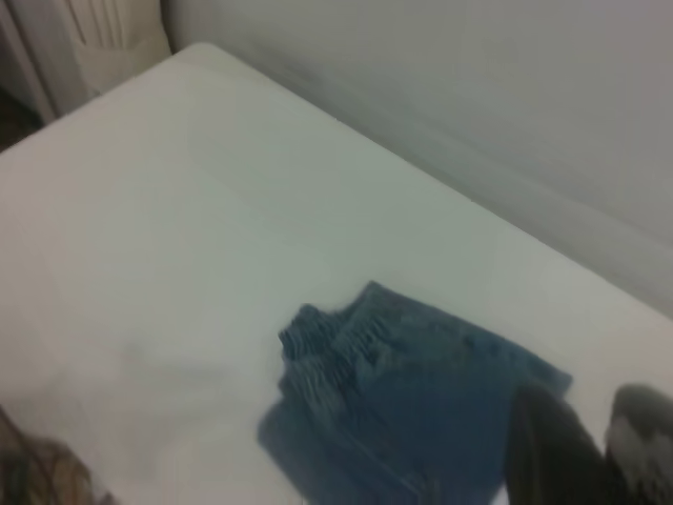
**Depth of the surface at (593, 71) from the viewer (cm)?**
70.7 cm

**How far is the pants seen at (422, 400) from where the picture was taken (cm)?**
67.4 cm

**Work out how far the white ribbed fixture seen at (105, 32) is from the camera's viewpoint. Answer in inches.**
44.2 in

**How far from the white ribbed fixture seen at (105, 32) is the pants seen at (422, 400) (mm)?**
858 mm

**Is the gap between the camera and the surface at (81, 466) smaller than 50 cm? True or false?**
false

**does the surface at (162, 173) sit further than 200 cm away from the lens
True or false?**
false

